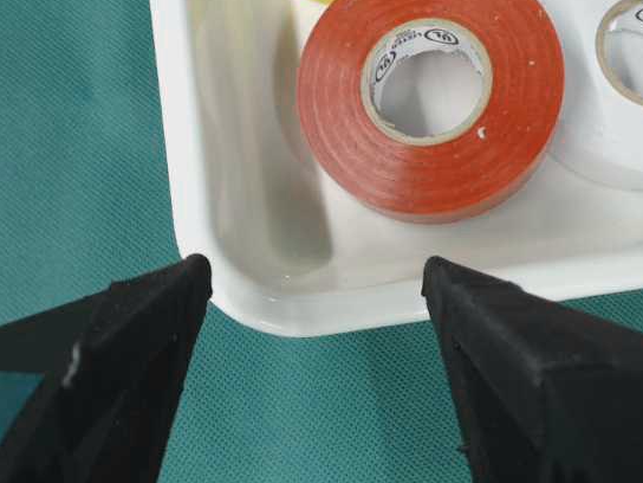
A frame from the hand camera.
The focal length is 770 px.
Weighing the surface at <510, 478> against the surface at <603, 1> for camera distance, the nearer is the surface at <510, 478>.
The straight-line distance between the surface at <428, 346> and the surface at <510, 478> is 11 cm.
The camera is separated from the surface at <231, 174> by 21 cm.
The distance between the lens and the surface at <630, 219> is 24 cm.
